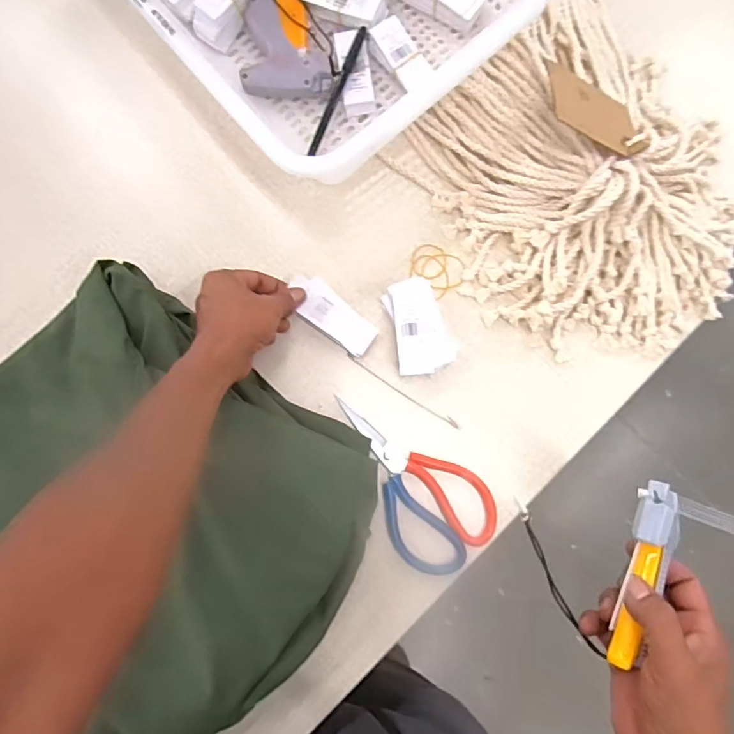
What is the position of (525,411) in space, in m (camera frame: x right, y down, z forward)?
(0.159, 0.044, 0.502)

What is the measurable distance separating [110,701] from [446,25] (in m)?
0.695

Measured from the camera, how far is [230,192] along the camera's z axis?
1.770 feet

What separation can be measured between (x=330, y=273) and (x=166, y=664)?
369 millimetres

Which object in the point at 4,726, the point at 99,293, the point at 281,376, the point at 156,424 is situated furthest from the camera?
the point at 281,376

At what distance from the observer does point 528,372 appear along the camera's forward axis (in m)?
0.505

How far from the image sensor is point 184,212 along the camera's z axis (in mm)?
537

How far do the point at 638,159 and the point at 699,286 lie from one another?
5.70 inches

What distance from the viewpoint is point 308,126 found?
53.9 centimetres

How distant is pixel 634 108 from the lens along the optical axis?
53.8 cm

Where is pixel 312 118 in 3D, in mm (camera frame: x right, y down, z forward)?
(-59, -267, 539)

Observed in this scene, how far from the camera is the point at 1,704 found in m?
0.199

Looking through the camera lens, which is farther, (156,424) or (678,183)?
(678,183)

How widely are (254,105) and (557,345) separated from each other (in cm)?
41.0

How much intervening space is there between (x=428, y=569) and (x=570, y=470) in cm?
94.9

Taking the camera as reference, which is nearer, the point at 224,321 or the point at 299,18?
the point at 224,321

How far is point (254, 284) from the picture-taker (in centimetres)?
46.3

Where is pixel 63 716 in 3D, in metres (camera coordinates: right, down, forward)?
(-0.132, 0.151, 0.217)

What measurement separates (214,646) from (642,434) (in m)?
1.224

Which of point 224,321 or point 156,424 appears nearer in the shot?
point 156,424

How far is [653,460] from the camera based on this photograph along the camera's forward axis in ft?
4.196

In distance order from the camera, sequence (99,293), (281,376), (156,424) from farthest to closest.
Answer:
(281,376), (99,293), (156,424)

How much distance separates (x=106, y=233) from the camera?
53.1 cm
